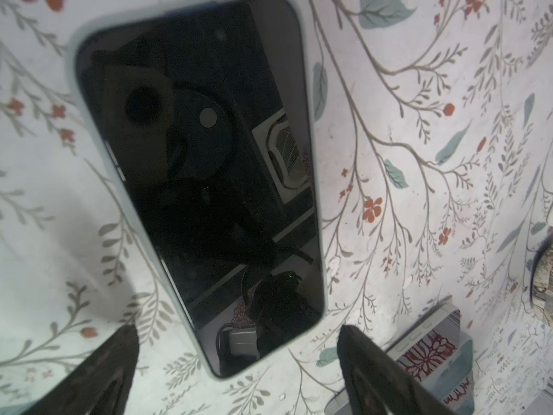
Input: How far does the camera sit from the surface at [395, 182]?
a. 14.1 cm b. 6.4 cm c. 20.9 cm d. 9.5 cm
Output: a
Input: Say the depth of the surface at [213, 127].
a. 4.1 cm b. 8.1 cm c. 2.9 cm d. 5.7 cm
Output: b
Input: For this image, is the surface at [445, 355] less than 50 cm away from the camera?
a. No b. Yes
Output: b
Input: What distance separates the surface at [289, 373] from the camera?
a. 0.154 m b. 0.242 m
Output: a
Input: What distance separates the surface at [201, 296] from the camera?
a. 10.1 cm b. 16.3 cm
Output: a
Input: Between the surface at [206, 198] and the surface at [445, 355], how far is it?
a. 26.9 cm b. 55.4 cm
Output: a
